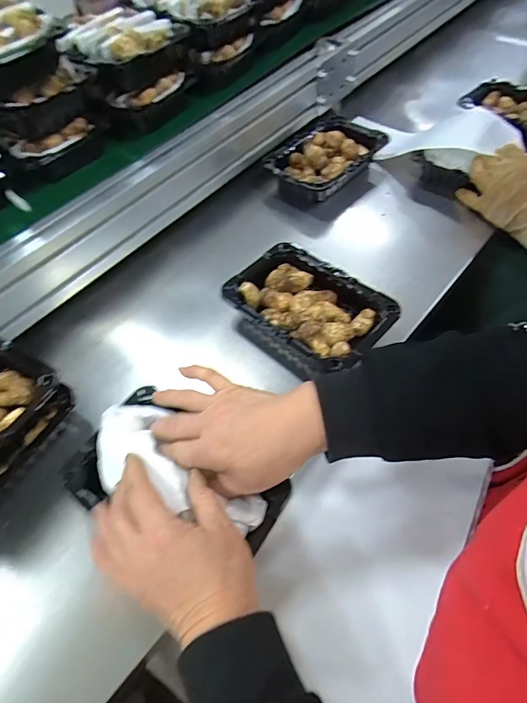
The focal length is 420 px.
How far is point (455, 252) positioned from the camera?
23.09 inches

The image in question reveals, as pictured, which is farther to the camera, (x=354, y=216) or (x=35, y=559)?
(x=354, y=216)

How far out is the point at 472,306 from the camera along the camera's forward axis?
596mm

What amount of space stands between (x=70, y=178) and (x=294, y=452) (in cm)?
46.2

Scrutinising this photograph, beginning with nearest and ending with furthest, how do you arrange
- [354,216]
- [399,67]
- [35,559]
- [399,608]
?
[399,608]
[35,559]
[354,216]
[399,67]

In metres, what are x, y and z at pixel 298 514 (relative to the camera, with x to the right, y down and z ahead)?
(0.036, 0.168, 0.433)

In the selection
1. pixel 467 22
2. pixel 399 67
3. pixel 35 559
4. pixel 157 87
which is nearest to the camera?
pixel 35 559

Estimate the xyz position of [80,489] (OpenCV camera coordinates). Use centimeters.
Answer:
(-16.3, 12.3, 37.4)

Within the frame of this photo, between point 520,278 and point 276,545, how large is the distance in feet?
1.563

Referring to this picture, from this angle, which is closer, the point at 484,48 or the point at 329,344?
the point at 329,344

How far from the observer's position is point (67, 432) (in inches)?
18.07

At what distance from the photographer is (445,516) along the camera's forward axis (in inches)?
15.08

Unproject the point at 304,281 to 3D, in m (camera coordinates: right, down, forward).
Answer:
(0.050, -0.086, 0.519)

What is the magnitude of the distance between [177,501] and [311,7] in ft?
2.590

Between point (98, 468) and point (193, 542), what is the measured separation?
13.9cm

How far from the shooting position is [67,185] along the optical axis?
54.6 cm

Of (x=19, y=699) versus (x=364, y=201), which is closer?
(x=19, y=699)

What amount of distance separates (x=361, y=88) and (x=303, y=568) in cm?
82.7

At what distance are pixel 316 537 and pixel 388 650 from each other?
10.8cm

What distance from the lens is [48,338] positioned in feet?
1.750

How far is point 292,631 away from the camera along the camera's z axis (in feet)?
1.158

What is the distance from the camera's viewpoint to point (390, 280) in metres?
0.571

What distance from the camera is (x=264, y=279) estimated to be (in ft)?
1.726
